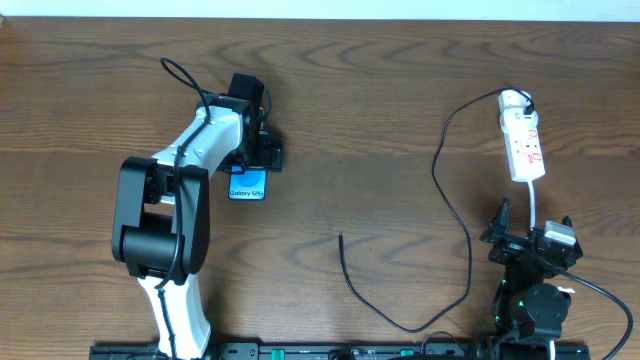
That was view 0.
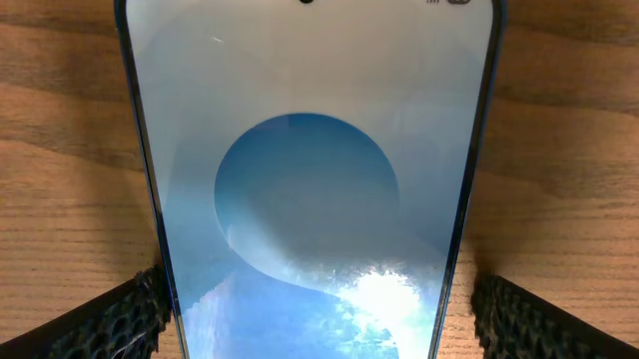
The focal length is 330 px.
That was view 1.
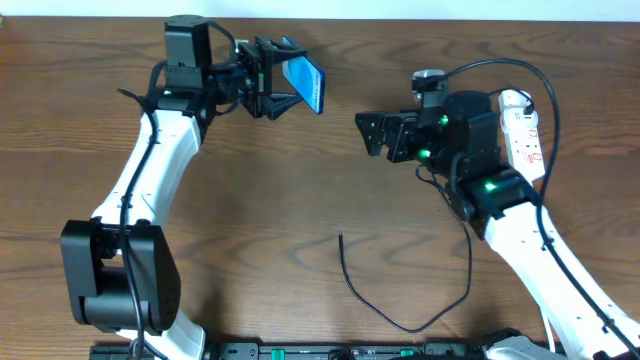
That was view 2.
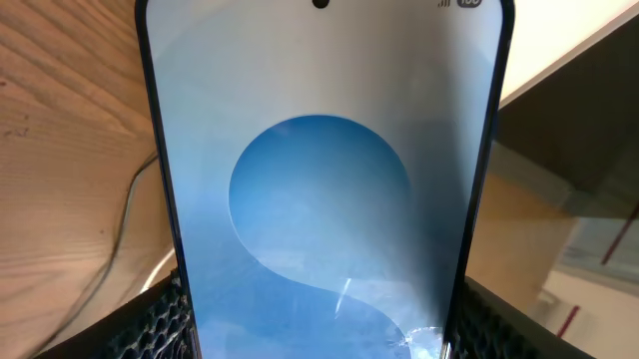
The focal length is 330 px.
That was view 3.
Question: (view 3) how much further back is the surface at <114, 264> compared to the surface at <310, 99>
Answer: around 37.8 cm

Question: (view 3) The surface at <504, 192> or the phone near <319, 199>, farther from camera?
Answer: the surface at <504, 192>

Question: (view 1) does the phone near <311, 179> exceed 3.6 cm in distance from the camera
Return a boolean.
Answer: true

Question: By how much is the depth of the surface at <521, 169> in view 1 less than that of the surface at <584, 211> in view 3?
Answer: 79.2 cm

